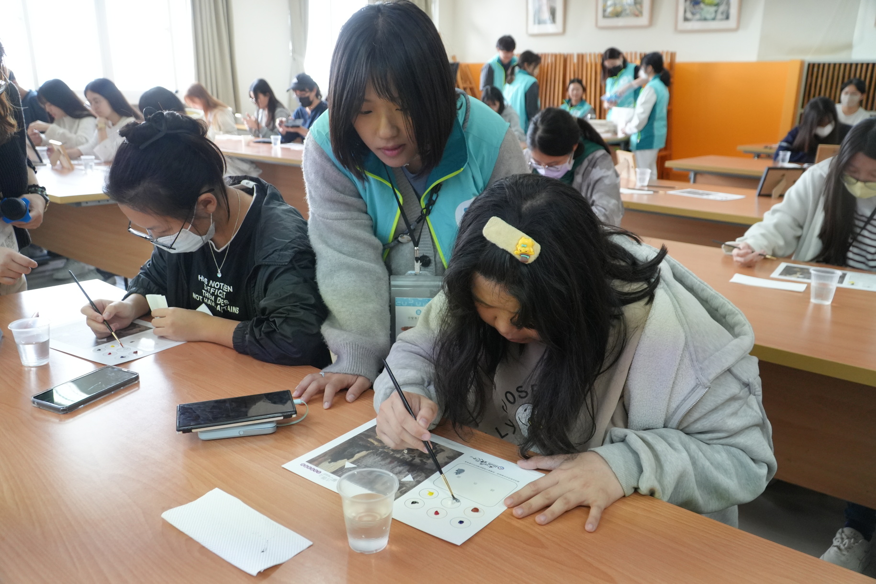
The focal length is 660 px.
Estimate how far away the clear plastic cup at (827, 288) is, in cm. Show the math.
Opposite edges: (825, 268), (825, 304)
Real span across the view ≈ 9.1 cm
Span in the image = 304 - 268 = 36 px
Depth = focal length · real span / span in the image = 660 · 9.1 / 36 = 166.8 cm
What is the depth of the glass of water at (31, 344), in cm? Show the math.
Opposite edges: (29, 317), (29, 366)
Real span across the view ≈ 9.3 cm
Span in the image = 366 - 317 = 49 px
Depth = focal length · real span / span in the image = 660 · 9.3 / 49 = 125.3 cm
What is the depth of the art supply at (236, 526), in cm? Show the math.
Opposite edges: (161, 514), (311, 544)
Real span across the view ≈ 18.5 cm
Span in the image = √((311 - 161)² + (544 - 514)²) = 153 px
Depth = focal length · real span / span in the image = 660 · 18.5 / 153 = 79.8 cm
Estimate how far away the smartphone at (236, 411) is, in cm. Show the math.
Opposite edges: (176, 420), (295, 404)
Real span across the view ≈ 18.2 cm
Span in the image = √((295 - 176)² + (420 - 404)²) = 120 px
Depth = focal length · real span / span in the image = 660 · 18.2 / 120 = 100.1 cm
